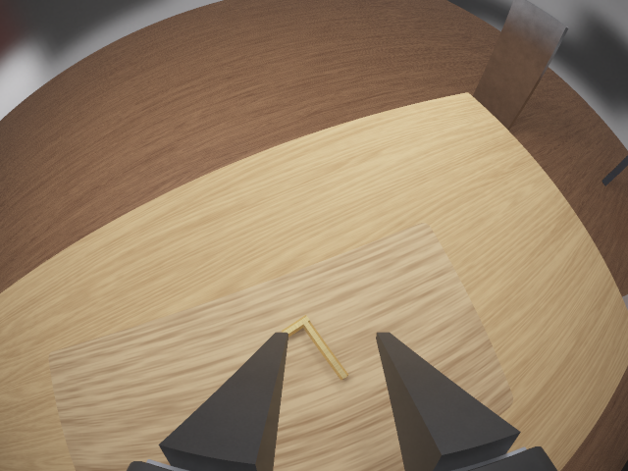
- How far is the hex key from the end effector fingertips?
- 0.120m
- Identify whether the end effector should move up or down in the wrist image to point at the spot at pixel <470, 373>.
- down
- What's the remaining forward stroke to the spot at pixel <203, 337>?
- 0.101m
- gripper to the spot at pixel <470, 373>: go left or go right?
- right
